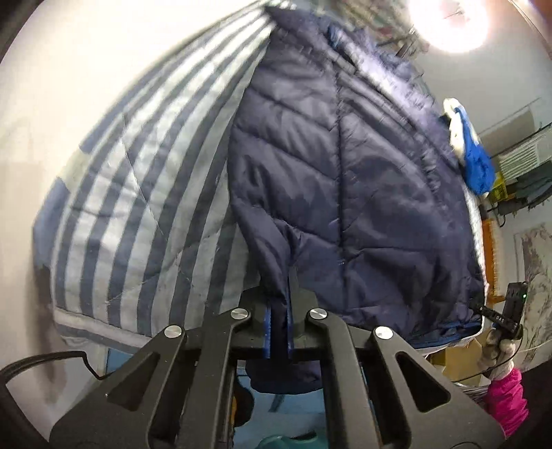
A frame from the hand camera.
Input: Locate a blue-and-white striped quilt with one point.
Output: 131,193
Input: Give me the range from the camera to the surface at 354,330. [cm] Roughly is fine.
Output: 7 cm
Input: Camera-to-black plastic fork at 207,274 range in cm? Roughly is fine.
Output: Not in the image
